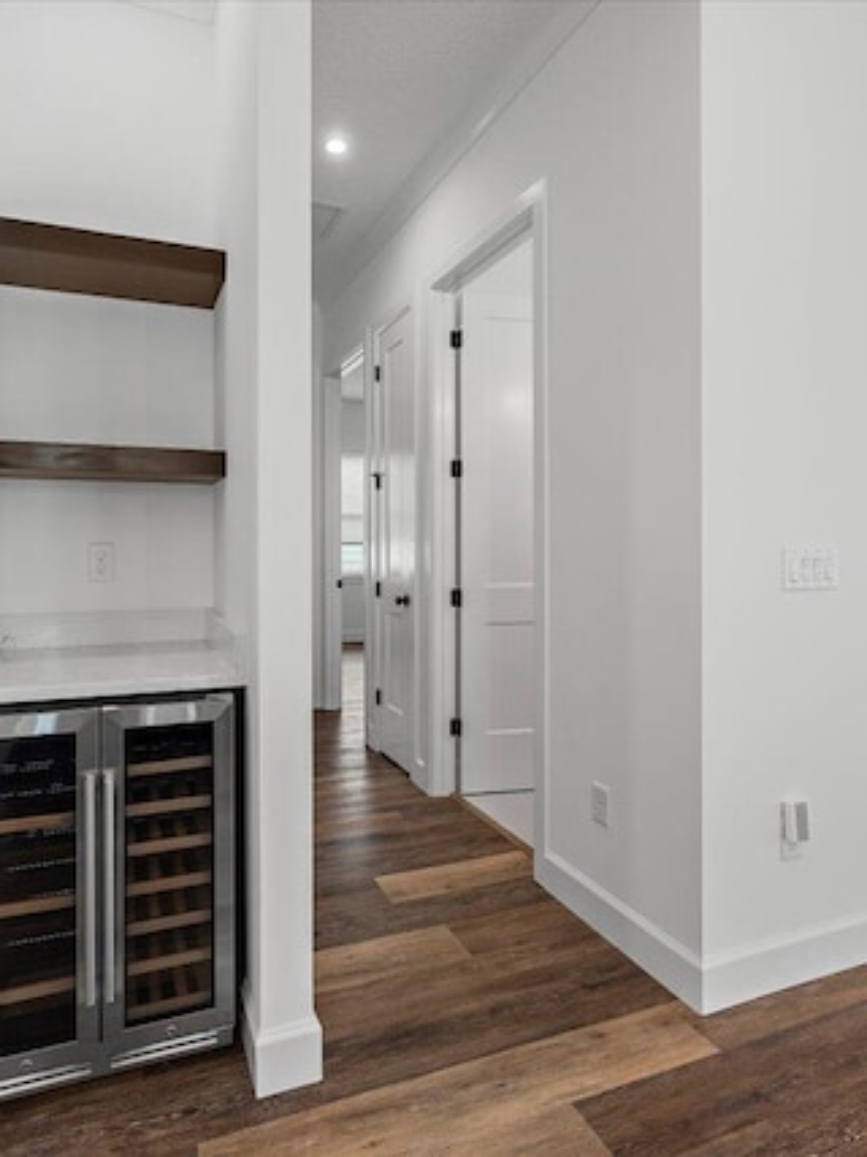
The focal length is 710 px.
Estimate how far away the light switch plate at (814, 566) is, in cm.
204.1
